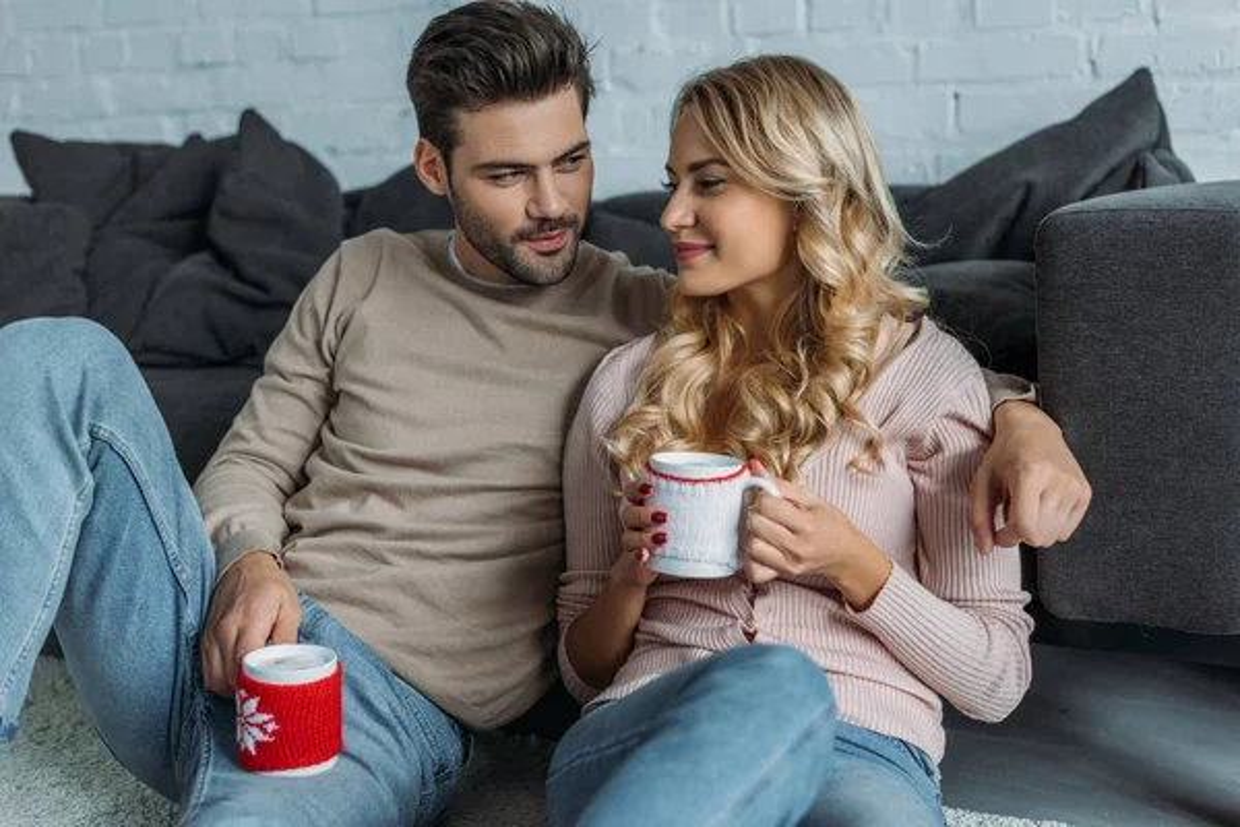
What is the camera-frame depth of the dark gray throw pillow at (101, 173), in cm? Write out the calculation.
Opposite edges: (9, 137), (171, 152)
Physical span parallel to the image plane ~ 30.8 cm
Span in the image = sqrt((171 - 9)**2 + (152 - 137)**2) = 163 px
Focal length ~ 1450 px
Depth = focal length * physical span / span in the image = 1450 * 30.8 / 163 = 274.0 cm
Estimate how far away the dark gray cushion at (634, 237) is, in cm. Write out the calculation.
Opposite edges: (583, 230), (673, 256)
Physical span parallel to the image plane ~ 14.4 cm
Span in the image = sqrt((673 - 583)**2 + (256 - 230)**2) = 94 px
Depth = focal length * physical span / span in the image = 1450 * 14.4 / 94 = 222.1 cm
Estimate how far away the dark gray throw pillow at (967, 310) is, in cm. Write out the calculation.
Opposite edges: (902, 275), (1034, 275)
Physical span parallel to the image plane ~ 14.8 cm
Span in the image = 1034 - 902 = 132 px
Depth = focal length * physical span / span in the image = 1450 * 14.8 / 132 = 162.6 cm
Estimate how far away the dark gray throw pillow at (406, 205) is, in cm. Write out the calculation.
Opposite edges: (346, 228), (453, 218)
Physical span parallel to the image plane ~ 18.5 cm
Span in the image = sqrt((453 - 346)**2 + (228 - 218)**2) = 107 px
Depth = focal length * physical span / span in the image = 1450 * 18.5 / 107 = 250.7 cm
